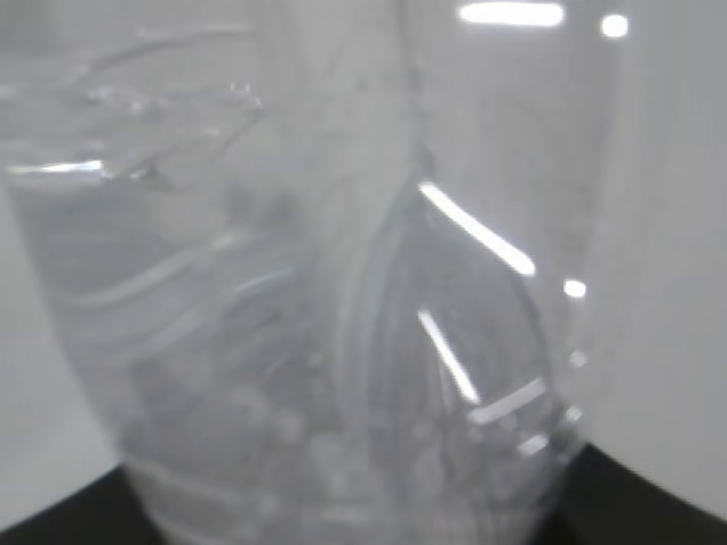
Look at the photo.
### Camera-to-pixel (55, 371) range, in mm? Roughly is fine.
approximately 295mm

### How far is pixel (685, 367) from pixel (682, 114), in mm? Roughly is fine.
approximately 160mm

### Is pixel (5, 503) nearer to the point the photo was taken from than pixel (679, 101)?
yes

